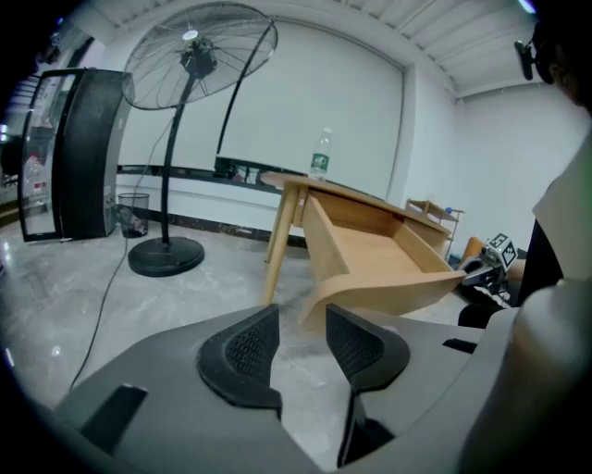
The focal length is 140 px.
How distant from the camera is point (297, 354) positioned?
0.332 meters

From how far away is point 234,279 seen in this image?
0.606 meters

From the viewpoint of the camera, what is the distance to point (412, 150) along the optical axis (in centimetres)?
107.0

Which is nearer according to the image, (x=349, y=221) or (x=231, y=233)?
(x=349, y=221)

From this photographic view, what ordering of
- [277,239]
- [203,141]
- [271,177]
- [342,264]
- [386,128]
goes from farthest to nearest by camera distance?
[386,128] > [203,141] > [277,239] > [271,177] > [342,264]

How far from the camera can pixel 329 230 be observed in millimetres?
216

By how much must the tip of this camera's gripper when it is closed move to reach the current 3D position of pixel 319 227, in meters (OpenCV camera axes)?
(0.030, -0.070, 0.145)

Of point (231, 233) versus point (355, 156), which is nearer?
point (231, 233)

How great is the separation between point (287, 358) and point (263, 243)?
2.952ft

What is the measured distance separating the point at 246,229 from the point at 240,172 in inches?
21.28

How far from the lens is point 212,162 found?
1047 mm

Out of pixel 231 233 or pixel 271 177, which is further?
pixel 231 233

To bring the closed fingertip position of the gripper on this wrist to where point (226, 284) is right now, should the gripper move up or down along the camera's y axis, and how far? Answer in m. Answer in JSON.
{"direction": "down", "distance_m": 0.159}

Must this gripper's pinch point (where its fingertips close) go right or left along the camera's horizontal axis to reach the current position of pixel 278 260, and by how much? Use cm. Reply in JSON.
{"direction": "left", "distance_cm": 6.9}

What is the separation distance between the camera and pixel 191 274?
0.534m

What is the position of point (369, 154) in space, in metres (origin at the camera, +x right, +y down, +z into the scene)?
(0.724, -0.844, 1.229)

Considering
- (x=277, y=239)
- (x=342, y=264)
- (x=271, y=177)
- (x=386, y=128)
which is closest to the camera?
(x=342, y=264)

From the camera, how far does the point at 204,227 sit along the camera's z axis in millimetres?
1039

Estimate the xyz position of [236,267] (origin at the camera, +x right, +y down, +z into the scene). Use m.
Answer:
(-0.338, 0.167, 0.706)

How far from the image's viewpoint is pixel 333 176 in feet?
4.110

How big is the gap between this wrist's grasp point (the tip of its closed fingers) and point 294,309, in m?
0.461

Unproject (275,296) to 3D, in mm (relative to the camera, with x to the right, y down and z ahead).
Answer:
(-101, 256, 557)

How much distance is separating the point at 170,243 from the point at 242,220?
1.815 feet

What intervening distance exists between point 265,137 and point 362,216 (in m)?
1.132

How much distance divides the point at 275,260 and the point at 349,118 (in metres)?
1.517

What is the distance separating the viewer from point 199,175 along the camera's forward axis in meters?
1.104

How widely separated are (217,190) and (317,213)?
1.025 metres
